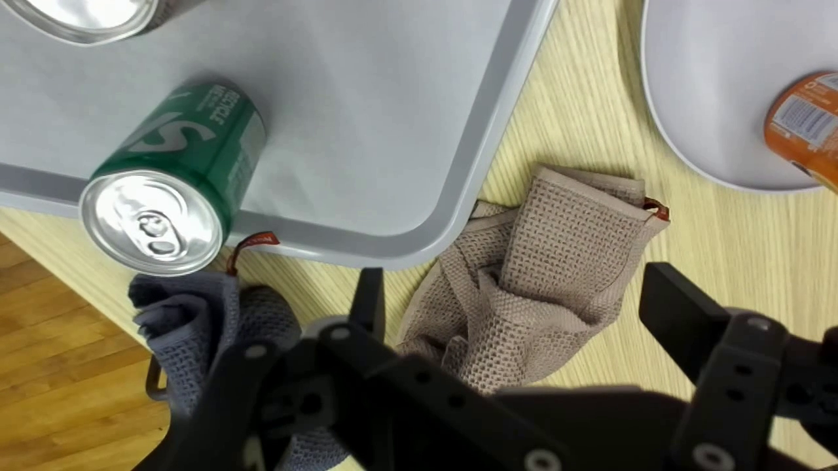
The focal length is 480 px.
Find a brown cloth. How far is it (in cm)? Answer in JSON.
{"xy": [519, 295], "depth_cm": 30.9}
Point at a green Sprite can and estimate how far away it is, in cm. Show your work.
Pixel: (164, 190)
Opposite edges: (132, 133), (231, 227)
Size in the image = sqrt((231 - 132)**2 + (227 - 133)**2) = 137 px
Real size ~ 5.7 cm
Distance = focal length * real size / size in the image = 480 * 5.7 / 137 = 20.0 cm
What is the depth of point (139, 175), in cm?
18.4
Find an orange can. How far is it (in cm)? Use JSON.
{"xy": [801, 123], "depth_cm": 28.0}
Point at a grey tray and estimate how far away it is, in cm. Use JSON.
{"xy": [380, 79], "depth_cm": 27.4}
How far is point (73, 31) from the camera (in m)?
0.154
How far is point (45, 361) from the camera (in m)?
1.371
